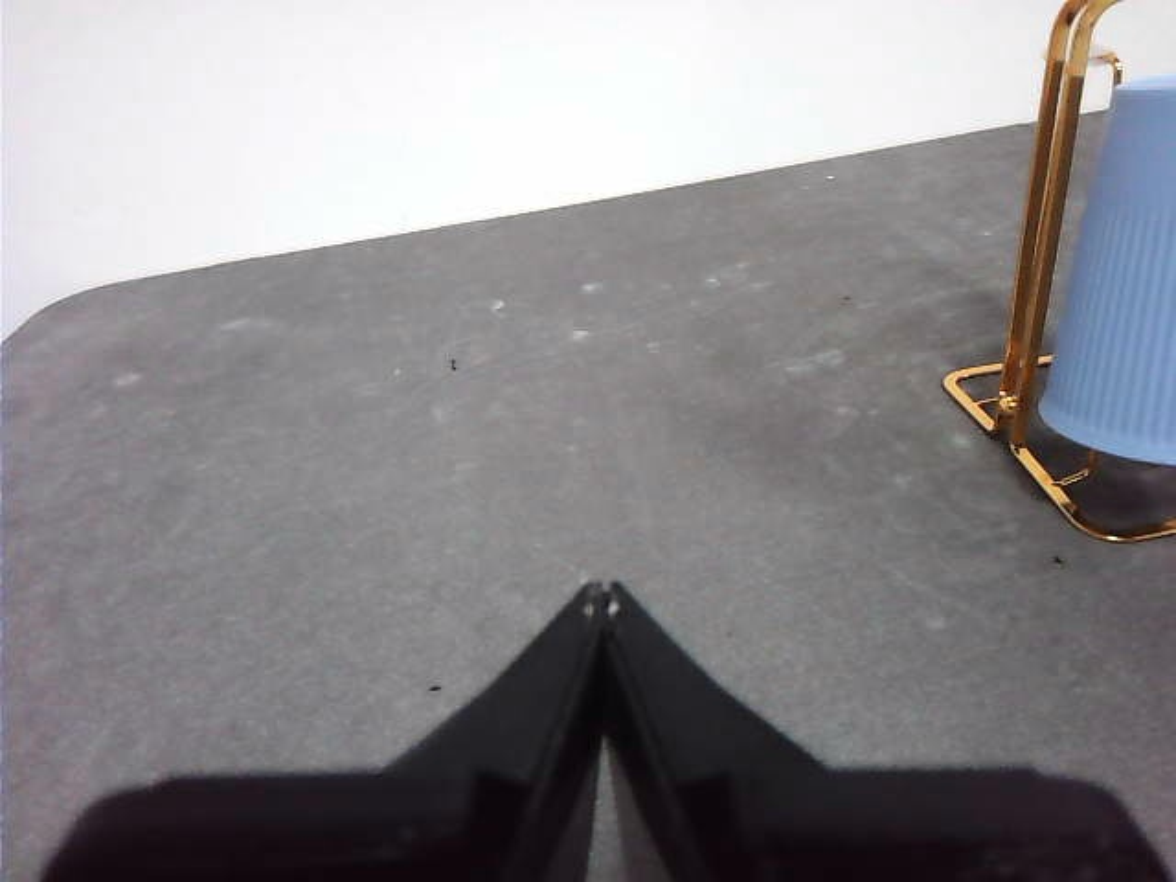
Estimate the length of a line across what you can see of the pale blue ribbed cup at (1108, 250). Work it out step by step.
Actual span ≈ 9.8 cm
Edges: (1108, 131), (1108, 451)
Span in pixels = 451 - 131 = 320 px
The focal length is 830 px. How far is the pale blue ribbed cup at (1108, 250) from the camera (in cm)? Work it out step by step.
Depth = focal length * actual span / span in pixels = 830 * 9.8 / 320 = 25.4 cm
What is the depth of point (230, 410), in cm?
48.5
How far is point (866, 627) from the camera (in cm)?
28.4
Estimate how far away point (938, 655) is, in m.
0.27
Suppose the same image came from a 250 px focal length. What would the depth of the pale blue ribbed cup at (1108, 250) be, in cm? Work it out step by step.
Depth = focal length * actual span / span in pixels = 250 * 9.8 / 320 = 7.7 cm
